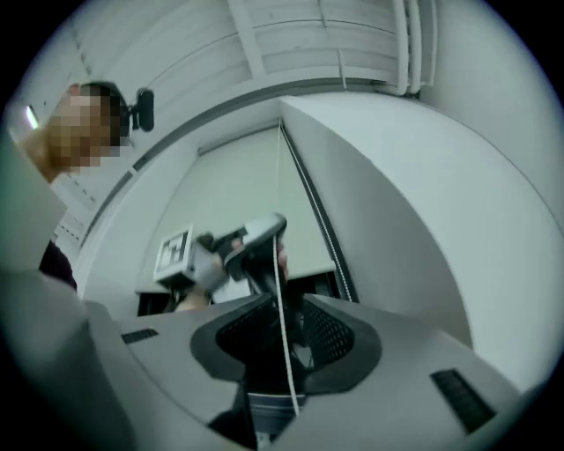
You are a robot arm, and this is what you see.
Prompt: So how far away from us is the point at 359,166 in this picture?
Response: about 137 mm

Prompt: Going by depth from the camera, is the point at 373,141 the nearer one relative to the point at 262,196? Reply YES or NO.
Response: YES

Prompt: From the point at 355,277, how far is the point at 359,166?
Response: about 206 mm

